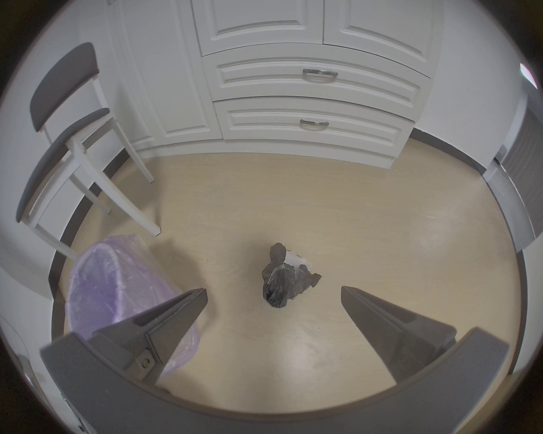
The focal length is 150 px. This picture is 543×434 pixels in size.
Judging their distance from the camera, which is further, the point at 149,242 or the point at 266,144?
the point at 266,144

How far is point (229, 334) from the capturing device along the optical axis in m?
0.289

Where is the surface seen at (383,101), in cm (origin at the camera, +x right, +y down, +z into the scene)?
(38.0, -39.4, 33.8)

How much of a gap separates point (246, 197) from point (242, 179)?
3.89 inches

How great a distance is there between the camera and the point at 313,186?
1.750 ft

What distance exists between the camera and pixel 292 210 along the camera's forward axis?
478 millimetres

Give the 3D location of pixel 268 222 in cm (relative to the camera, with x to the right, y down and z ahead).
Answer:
(-0.8, 1.7, 45.9)

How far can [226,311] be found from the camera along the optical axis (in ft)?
1.055

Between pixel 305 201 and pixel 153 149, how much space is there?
956 millimetres

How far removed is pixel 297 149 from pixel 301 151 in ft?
0.068

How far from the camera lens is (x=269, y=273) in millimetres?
228

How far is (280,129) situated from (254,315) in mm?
641

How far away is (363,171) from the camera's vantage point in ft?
1.874

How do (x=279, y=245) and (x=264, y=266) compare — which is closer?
(x=279, y=245)

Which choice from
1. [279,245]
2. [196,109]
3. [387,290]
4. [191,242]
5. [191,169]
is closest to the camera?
[279,245]

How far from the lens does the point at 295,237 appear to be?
0.425 m

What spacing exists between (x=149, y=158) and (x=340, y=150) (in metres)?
1.156

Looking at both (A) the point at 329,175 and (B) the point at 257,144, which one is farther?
(B) the point at 257,144

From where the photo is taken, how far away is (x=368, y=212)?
0.455 meters

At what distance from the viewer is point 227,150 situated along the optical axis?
2.251 ft

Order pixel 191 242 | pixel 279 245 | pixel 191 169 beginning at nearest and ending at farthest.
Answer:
pixel 279 245
pixel 191 242
pixel 191 169

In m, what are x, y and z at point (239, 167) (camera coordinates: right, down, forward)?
(-0.141, -0.220, 0.622)

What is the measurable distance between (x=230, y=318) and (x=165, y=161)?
89.5 cm
